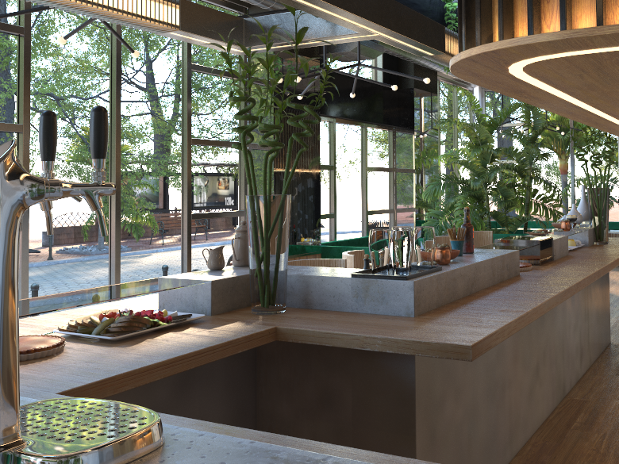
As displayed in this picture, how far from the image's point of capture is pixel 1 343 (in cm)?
105

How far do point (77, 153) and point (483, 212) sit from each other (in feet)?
22.1

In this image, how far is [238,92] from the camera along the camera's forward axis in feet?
10.7

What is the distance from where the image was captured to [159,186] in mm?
7462

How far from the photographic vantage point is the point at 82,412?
124cm

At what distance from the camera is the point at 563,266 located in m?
4.67

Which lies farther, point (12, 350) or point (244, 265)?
point (244, 265)

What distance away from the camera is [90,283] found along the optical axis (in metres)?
6.80

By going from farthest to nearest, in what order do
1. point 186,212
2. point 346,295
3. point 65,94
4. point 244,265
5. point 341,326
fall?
point 186,212 > point 65,94 > point 244,265 > point 346,295 > point 341,326

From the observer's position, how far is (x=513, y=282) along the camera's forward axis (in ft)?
12.9

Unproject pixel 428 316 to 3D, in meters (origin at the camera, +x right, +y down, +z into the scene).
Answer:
(0.50, 0.36, 2.98)

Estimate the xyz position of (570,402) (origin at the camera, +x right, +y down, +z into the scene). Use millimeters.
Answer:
(1917, 1254, 5160)

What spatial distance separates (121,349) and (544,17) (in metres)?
1.80

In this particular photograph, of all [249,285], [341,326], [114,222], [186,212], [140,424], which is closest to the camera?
[140,424]

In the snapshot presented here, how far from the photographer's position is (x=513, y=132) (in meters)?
11.3

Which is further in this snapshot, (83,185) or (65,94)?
(65,94)

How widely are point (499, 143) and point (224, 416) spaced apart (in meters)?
13.0

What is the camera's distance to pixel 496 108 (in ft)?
49.6

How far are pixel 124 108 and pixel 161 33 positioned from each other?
156 inches

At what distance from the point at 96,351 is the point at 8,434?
150 centimetres

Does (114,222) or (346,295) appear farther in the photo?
(114,222)

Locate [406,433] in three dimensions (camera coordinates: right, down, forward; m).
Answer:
(0.41, 0.84, 3.04)

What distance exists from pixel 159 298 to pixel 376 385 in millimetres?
1059
